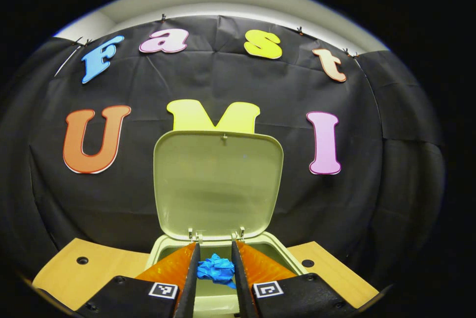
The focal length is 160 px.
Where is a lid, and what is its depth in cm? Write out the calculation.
Location: (218, 186)
Opposite edges: (153, 185), (279, 185)
Size in pixels = 279 − 153 = 126 px
True size ≈ 17.1 cm
Distance = focal length × true size ÷ size in pixels = 160 × 17.1 ÷ 126 = 21.7 cm
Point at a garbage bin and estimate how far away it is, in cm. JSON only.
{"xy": [284, 250], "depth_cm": 19.7}
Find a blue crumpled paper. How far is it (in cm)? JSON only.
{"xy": [216, 270], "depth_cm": 11.0}
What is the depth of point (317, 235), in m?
0.561
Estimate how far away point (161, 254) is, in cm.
19.1
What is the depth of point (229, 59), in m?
0.463
